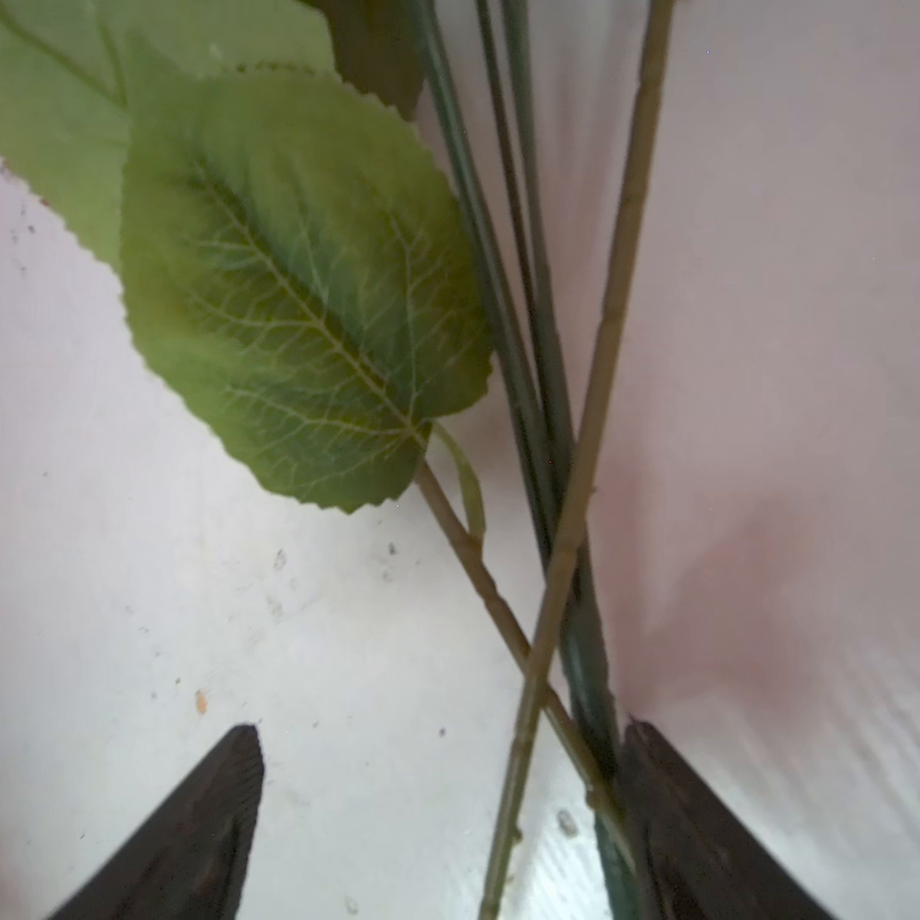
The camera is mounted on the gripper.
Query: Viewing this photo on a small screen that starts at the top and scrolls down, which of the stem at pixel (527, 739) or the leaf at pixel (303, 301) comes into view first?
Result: the leaf
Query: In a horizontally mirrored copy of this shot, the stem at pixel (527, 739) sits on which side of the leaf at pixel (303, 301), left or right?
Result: left
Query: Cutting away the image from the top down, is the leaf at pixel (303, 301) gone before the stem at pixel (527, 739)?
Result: yes
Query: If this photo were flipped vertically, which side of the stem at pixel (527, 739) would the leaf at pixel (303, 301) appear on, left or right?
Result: left
